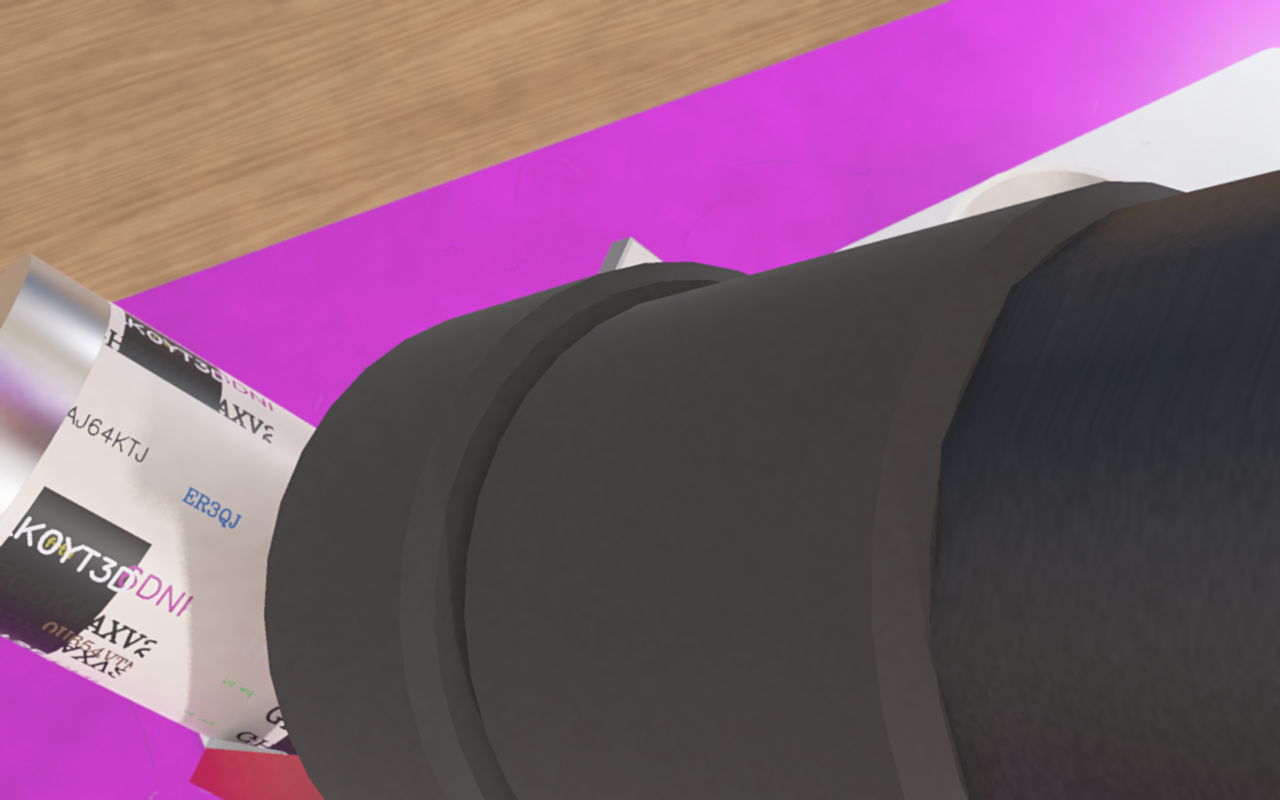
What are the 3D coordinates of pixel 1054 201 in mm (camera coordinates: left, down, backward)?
(-35, -17, -133)

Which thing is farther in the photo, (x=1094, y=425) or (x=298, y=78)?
(x=298, y=78)

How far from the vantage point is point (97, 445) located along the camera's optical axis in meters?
0.250

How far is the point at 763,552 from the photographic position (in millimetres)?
128

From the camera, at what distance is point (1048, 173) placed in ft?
1.793

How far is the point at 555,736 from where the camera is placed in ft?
0.510

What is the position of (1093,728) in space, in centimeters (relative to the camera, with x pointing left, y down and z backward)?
(-3.0, 2.2, -10.5)

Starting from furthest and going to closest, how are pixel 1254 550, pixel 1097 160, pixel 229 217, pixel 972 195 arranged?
pixel 229 217
pixel 1097 160
pixel 972 195
pixel 1254 550

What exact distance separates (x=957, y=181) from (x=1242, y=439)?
567 mm

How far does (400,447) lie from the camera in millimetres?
180

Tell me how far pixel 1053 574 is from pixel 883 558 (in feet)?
0.046

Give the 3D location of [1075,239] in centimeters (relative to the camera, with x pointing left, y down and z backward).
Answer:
(-3.6, -1.3, -12.9)

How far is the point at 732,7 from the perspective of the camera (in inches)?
71.89

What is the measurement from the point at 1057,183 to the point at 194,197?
1.316 meters

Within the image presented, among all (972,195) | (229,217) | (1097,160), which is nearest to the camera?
(972,195)

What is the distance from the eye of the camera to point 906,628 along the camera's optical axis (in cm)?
11.6

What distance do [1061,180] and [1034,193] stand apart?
0.40 inches

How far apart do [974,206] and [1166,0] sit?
0.725 ft

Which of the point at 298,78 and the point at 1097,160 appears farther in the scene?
the point at 298,78

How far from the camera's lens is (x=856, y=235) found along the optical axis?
63.6cm

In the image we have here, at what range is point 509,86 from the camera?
5.811ft

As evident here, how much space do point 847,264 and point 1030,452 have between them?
0.039 metres
